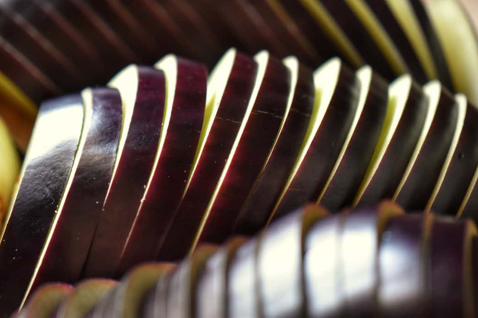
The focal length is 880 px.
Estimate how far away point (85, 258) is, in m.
0.230
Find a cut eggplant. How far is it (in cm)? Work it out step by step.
Pixel: (168, 160)
Opposite edges: (123, 272), (196, 63)
Size in the image = √((196 - 123)² + (272 - 63)²) = 221 px
True size ≈ 5.8 cm
Distance from the camera = focal length · true size / size in the image = 880 · 5.8 / 221 = 23.1 cm
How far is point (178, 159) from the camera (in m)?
0.228
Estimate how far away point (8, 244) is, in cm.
22.8
